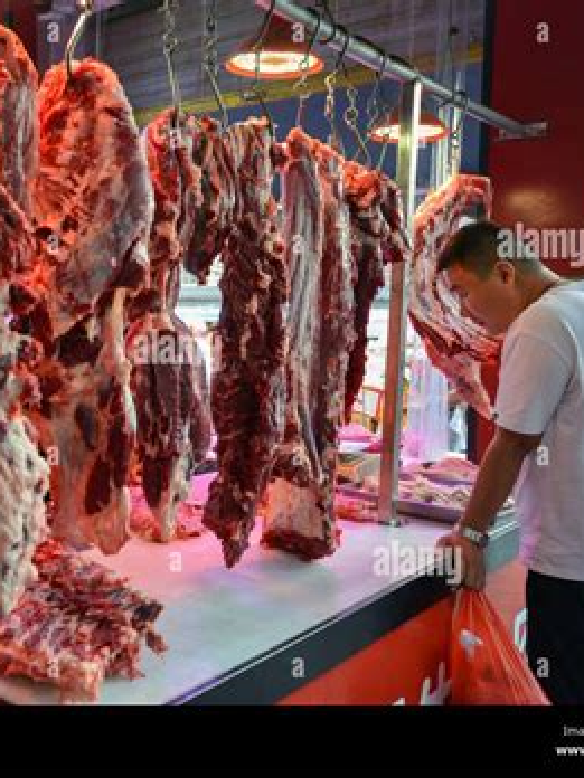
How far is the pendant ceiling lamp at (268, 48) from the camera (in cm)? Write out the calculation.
Endpoints: (224, 62), (324, 62)
Actual size: about 36.5 cm
Apparent size = 324 - 224 = 100 px
Focal length: about 820 px
Distance = focal length * actual size / apparent size = 820 * 36.5 / 100 = 299.3 cm
